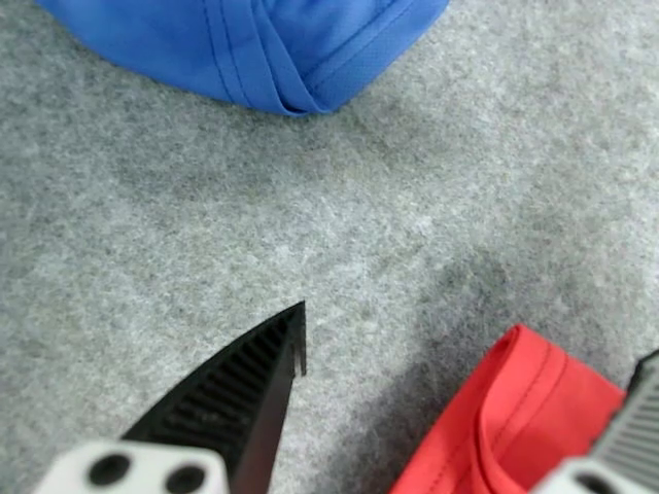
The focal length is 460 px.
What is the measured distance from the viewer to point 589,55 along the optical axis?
19.9cm

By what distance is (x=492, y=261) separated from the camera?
18.5cm

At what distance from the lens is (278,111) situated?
15.9 centimetres

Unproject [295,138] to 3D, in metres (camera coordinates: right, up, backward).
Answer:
(-0.013, 0.040, -0.169)

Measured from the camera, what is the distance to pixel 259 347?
11.1cm

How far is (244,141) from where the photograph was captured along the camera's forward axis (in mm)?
165

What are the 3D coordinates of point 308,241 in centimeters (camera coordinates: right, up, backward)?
(-0.8, 0.3, -16.9)

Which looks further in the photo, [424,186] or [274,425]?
[424,186]

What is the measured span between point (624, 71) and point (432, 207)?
4.34 inches

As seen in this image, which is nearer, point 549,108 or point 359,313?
point 359,313

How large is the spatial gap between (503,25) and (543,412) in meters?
0.149

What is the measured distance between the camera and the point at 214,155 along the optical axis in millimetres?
163

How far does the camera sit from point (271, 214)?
166mm

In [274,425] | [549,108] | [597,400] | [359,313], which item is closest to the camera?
[274,425]

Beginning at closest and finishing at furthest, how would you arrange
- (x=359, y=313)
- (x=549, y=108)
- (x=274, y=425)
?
(x=274, y=425) → (x=359, y=313) → (x=549, y=108)

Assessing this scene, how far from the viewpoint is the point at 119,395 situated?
0.154 meters

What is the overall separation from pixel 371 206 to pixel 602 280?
0.105m

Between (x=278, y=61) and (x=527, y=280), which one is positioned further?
(x=527, y=280)

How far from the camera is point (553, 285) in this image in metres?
0.191

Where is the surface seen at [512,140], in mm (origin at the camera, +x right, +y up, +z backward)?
(74, 44, -189)

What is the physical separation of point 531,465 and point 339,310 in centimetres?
7.7

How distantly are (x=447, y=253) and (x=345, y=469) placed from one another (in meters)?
0.089
